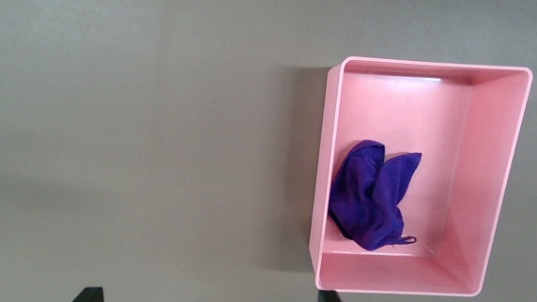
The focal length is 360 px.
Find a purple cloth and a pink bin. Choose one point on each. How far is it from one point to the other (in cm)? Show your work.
Purple cloth: at (369, 188), depth ≈ 53.7 cm
Pink bin: at (456, 113), depth ≈ 55.4 cm
Difference in the image plane ≈ 18.2 cm
Depth difference = 55.4 − 53.7 = 1.7 cm
Distance = √(difference in the image plane² + depth difference²) = √(18.2² + 1.7²) = 18.3 cm
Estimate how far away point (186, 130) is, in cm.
55.7
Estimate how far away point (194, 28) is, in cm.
52.2
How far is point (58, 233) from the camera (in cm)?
59.6
